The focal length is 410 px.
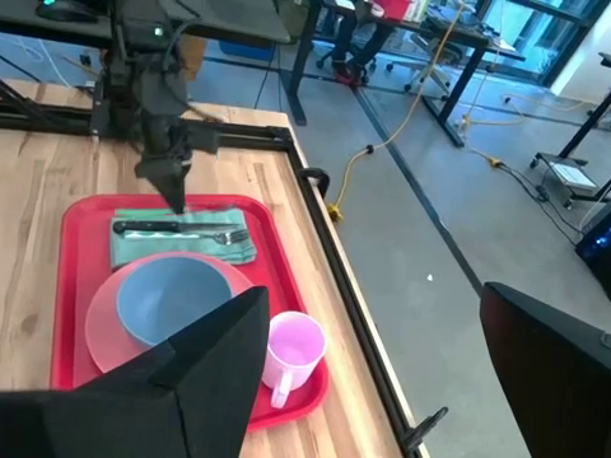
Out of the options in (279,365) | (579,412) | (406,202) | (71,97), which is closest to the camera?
(579,412)

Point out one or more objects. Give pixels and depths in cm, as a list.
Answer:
- fork [224, 237]: 76.5 cm

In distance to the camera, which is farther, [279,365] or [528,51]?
[528,51]

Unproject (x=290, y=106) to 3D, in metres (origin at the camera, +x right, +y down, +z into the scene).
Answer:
(-0.101, -0.900, 3.049)

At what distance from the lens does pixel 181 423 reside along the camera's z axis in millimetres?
60

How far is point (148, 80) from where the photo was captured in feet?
1.710

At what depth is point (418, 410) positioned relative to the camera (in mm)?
1566

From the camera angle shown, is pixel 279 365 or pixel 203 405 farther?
pixel 279 365

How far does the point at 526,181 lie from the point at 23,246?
3.405m

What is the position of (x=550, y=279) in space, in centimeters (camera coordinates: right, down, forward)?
(148.6, 30.5, 239.7)

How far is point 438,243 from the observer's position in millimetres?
2351

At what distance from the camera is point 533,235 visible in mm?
2683

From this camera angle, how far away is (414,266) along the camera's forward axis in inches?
84.77

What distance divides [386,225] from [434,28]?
4.424 ft

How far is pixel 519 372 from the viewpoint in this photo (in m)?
0.083

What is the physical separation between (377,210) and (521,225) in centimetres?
110.6

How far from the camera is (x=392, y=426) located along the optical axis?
1.967ft

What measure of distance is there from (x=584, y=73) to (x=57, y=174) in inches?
235.84
